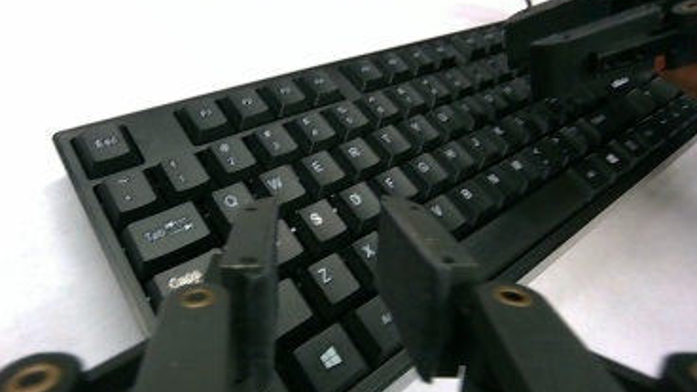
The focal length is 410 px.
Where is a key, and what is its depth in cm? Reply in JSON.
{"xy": [169, 235], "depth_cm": 12.8}
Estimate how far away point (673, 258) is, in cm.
20.5
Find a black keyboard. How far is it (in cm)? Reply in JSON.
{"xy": [413, 122], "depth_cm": 18.5}
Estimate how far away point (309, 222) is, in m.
0.142
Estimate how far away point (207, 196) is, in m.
0.143
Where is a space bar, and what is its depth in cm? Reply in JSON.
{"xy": [525, 224], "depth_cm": 16.9}
